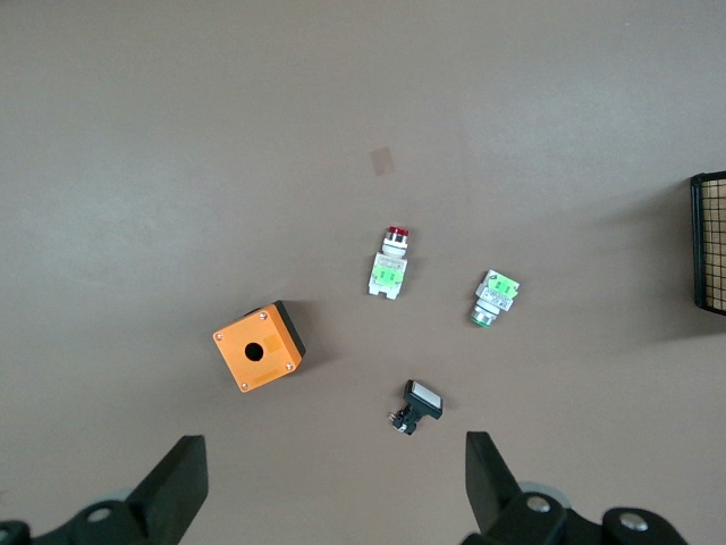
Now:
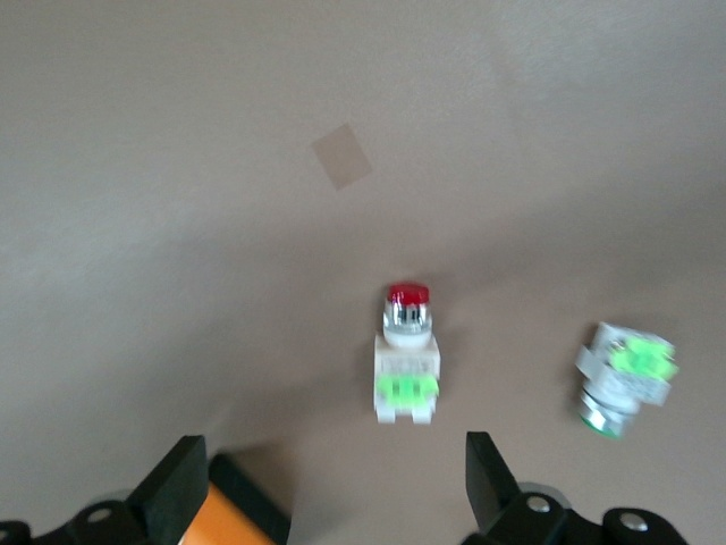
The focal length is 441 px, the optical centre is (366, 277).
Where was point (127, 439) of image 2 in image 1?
[232, 282]
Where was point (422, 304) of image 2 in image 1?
[404, 236]
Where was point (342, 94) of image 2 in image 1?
[388, 133]
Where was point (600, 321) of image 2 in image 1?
[489, 269]
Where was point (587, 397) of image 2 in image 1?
[477, 307]
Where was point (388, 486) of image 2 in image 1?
[364, 341]
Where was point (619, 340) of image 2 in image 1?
[494, 275]
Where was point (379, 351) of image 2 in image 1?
[378, 255]
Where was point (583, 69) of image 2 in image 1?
[498, 147]
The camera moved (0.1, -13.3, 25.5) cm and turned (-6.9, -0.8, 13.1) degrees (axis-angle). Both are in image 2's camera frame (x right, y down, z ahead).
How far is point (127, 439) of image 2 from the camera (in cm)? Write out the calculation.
In image 1: (232, 282)
Lens distortion: small
With the camera's turn undone = (232, 282) rotated by (6.9, 0.8, -13.1) degrees = (237, 259)
Shift in y = 259 − 439 = -180 px
Pixels from centre = 259 − 277 = -18 px
Depth = (focal length × move down − pixels from centre × move ahead) / shift = (441 × (-13.3) − (-18) × 25.5) / (-180) = (-5865.3 − (-459)) / (-180) = -5406.3 / (-180) = 30.0 cm
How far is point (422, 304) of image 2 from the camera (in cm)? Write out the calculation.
In image 1: (404, 236)
Lens distortion: small
With the camera's turn undone = (404, 236) rotated by (6.9, 0.8, -13.1) degrees = (394, 173)
Shift in y = 173 − 304 = -131 px
Pixels from centre = 173 − 277 = -104 px
Depth = (focal length × move down − pixels from centre × move ahead) / shift = (441 × (-13.3) − (-104) × 25.5) / (-131) = (-5865.3 − (-2652)) / (-131) = -3213.3 / (-131) = 24.5 cm
